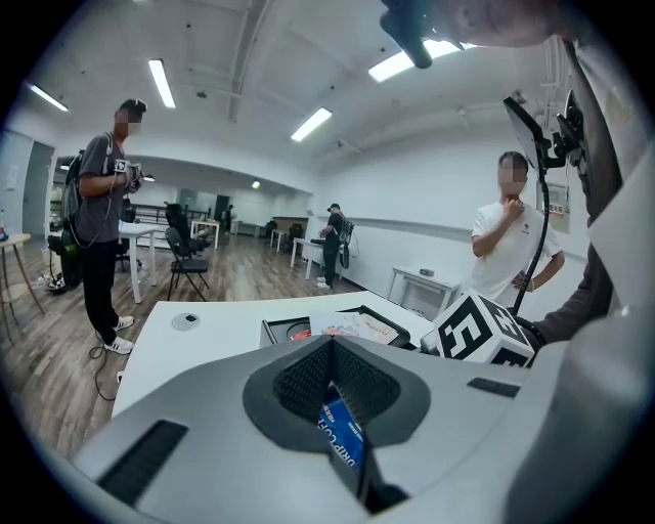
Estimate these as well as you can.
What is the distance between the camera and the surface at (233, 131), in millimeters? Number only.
2778
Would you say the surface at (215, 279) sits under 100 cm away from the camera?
No.
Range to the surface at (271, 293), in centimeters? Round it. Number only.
215
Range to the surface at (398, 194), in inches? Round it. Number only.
97
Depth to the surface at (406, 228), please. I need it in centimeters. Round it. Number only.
243
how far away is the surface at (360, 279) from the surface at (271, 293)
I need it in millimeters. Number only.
1838
